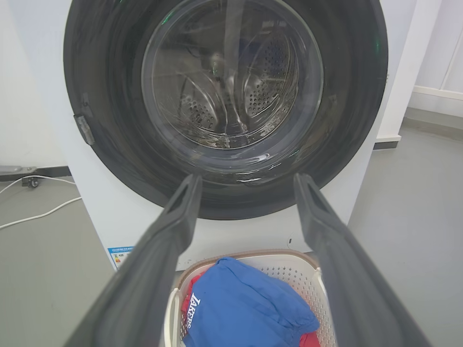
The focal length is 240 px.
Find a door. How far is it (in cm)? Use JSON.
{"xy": [103, 72], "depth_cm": 33.7}
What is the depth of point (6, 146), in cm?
92.9
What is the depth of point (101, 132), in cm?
36.6
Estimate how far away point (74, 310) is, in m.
0.558
